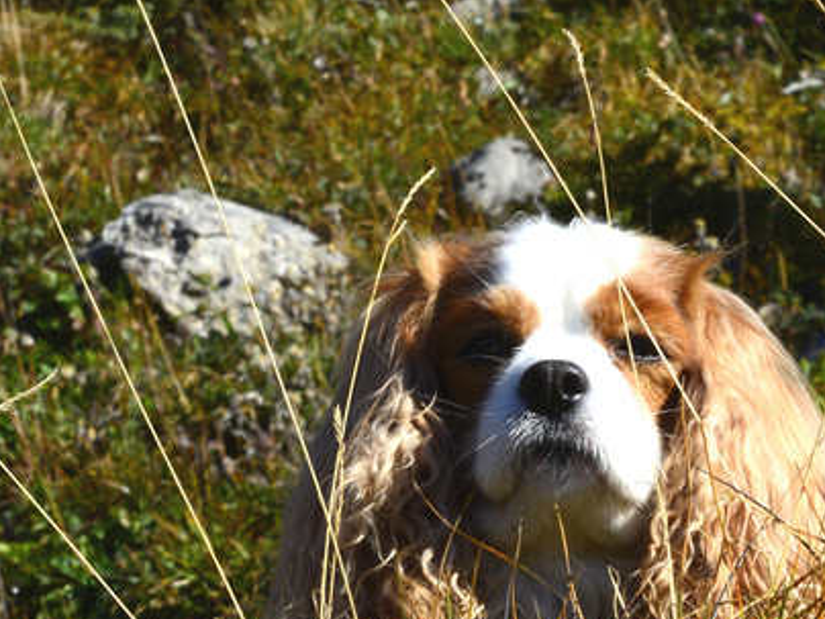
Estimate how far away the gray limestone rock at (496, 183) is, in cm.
625.4
